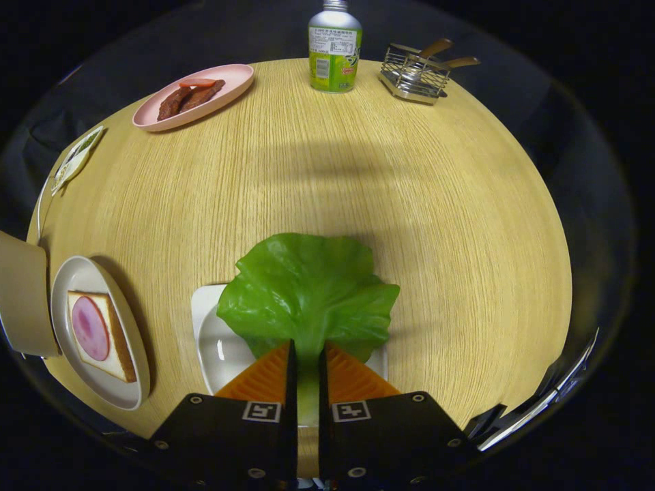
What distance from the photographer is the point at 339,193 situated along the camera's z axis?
0.19 metres

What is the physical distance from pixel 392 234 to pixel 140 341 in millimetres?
250

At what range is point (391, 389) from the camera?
0.08 metres

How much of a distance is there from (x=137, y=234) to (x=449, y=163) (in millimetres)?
358

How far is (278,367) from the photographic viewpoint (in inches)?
4.01

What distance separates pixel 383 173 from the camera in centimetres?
20.4

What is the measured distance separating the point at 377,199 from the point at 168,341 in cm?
24.1

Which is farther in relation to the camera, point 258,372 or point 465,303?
point 465,303

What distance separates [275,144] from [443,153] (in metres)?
0.19

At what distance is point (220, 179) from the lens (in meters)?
0.20

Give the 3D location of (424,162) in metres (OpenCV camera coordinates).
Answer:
(0.107, -0.104, 0.213)

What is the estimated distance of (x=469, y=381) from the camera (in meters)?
0.14

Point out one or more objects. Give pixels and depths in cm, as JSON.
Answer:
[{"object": "leafy greens", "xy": [309, 293], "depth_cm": 14.2}, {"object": "counter", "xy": [425, 225], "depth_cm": 18.9}]

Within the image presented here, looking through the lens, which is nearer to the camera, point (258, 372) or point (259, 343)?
point (258, 372)

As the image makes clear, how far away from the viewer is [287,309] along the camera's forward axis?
0.458 ft

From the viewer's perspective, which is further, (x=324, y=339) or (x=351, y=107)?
(x=351, y=107)

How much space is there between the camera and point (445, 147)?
22.6 cm

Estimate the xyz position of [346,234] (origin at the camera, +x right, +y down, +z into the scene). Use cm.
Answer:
(1.6, -1.0, 18.2)
